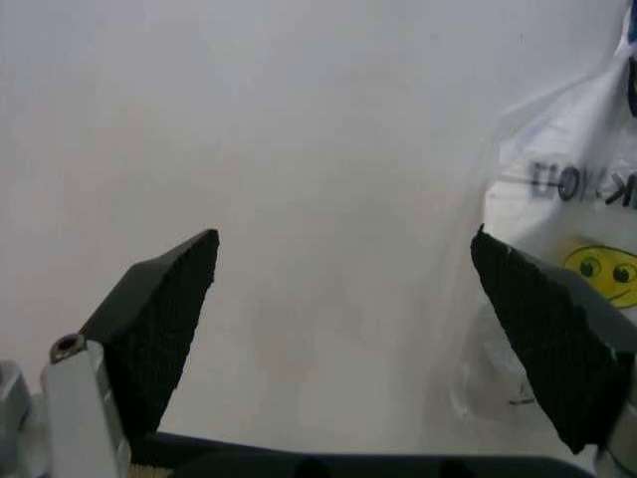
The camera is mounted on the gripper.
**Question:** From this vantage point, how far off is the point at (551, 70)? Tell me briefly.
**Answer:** Maybe 381mm.

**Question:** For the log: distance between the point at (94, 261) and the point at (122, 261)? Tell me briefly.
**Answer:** roughly 39mm

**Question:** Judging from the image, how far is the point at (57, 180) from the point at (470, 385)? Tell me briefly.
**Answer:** About 558mm, straight-line.

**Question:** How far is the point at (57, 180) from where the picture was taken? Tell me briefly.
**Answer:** Close to 402mm.

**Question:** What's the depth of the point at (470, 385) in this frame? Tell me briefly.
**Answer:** 414mm, roughly.

